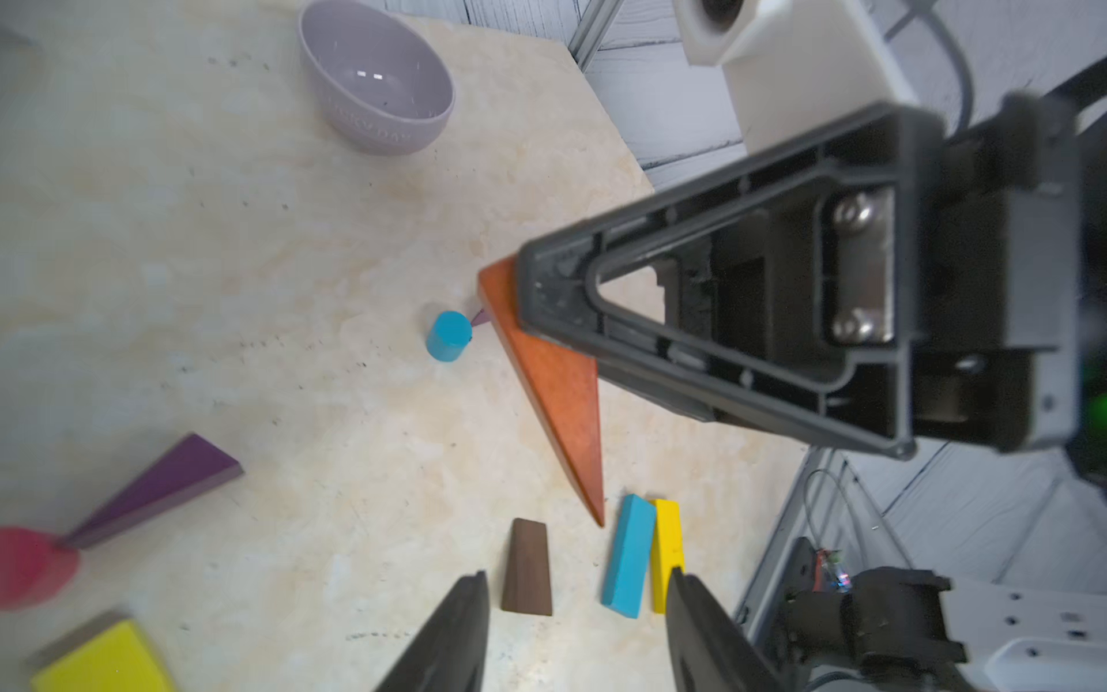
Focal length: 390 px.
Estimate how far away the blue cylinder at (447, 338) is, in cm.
28.5
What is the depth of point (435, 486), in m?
0.274
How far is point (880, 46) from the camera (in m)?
0.090
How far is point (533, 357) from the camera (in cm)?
8.6
